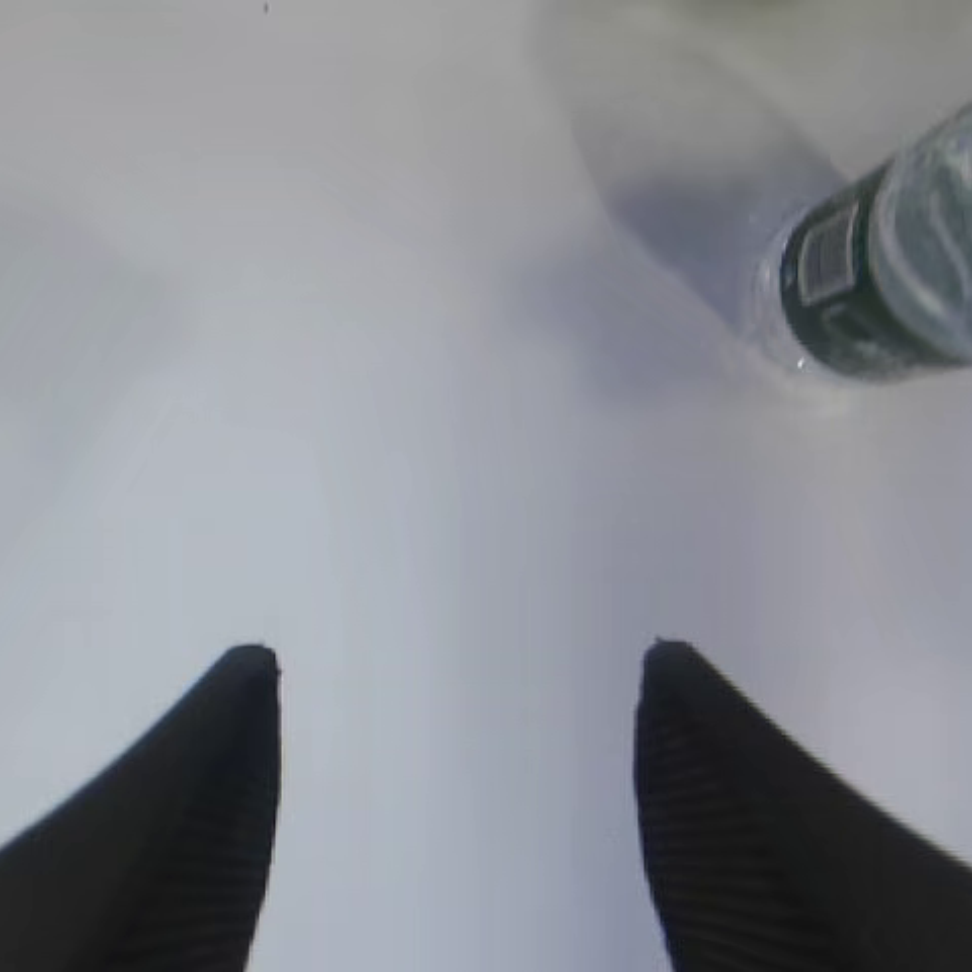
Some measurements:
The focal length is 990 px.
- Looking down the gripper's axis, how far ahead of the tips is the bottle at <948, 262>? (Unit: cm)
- Around 11.3 cm forward.
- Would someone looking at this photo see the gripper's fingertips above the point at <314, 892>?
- Yes.
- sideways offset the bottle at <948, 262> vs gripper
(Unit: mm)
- Roughly 105 mm to the right.
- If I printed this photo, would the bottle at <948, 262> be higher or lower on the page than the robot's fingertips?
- The bottle at <948, 262> is higher in the photo.
